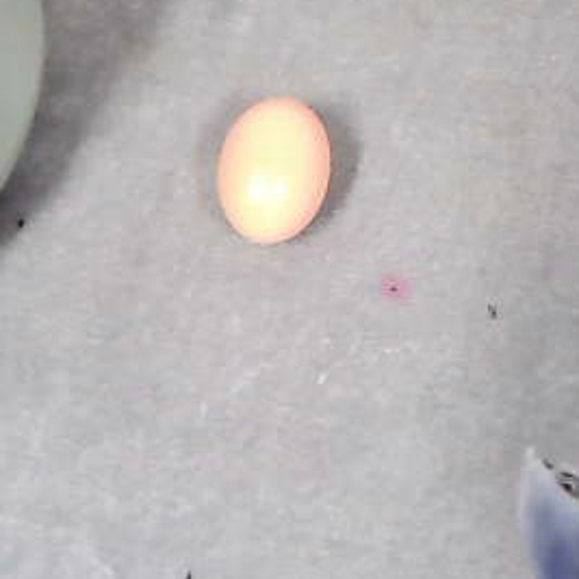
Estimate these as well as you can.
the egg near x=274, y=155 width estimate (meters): 0.042
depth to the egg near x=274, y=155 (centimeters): 36.1
